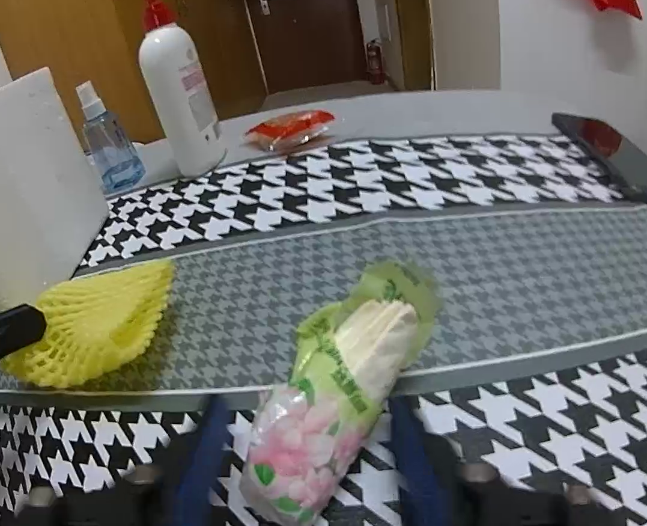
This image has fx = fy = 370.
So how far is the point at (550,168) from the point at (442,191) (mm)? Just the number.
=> 107
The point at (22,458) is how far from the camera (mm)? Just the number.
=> 124
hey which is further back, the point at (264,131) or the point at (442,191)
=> point at (264,131)
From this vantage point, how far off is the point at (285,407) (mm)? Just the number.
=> 96
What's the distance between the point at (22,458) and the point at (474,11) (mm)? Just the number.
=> 1604
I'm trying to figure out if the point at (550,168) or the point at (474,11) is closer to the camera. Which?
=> point at (550,168)
